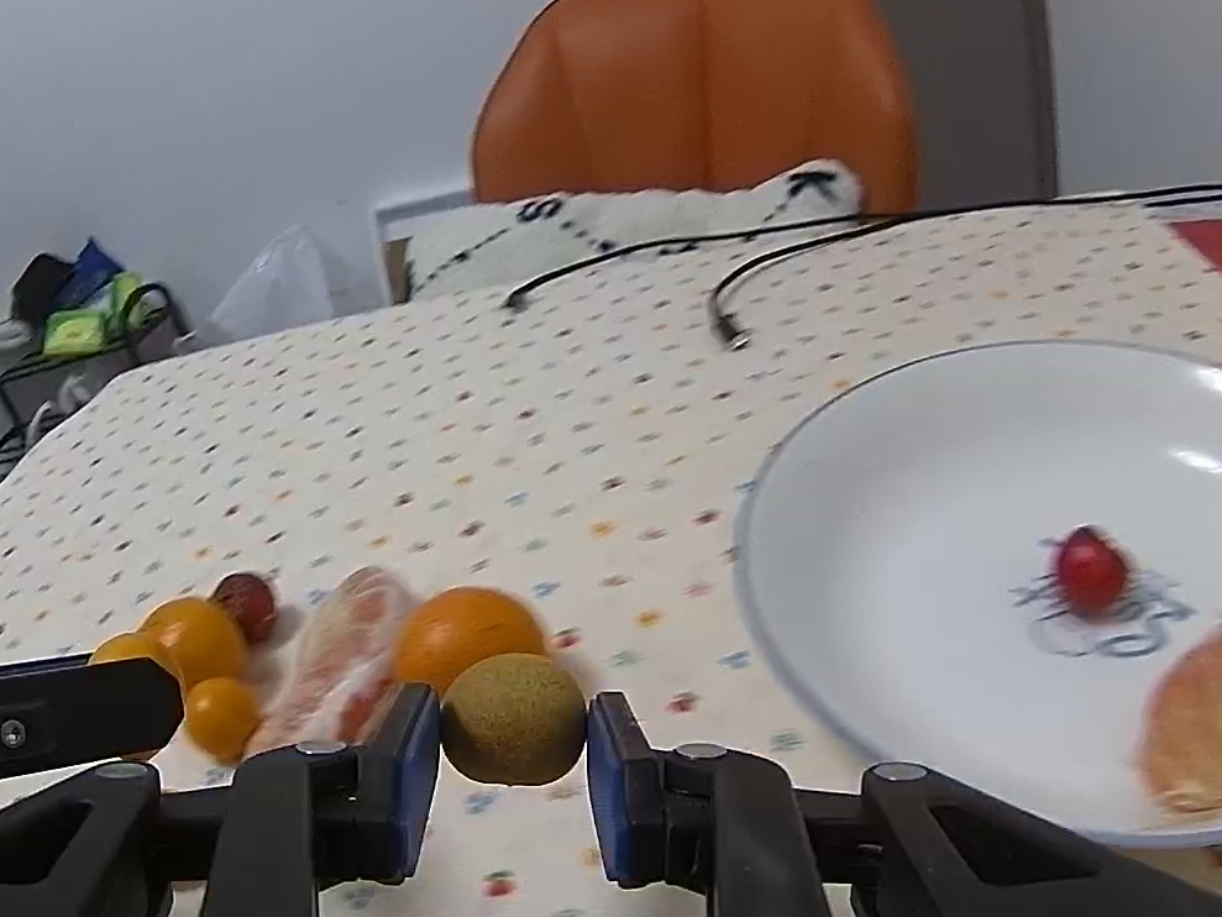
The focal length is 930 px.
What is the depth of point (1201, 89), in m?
0.93
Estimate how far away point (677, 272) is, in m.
0.53
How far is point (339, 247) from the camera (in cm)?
182.8
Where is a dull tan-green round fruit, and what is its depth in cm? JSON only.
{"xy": [517, 711], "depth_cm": 12.7}
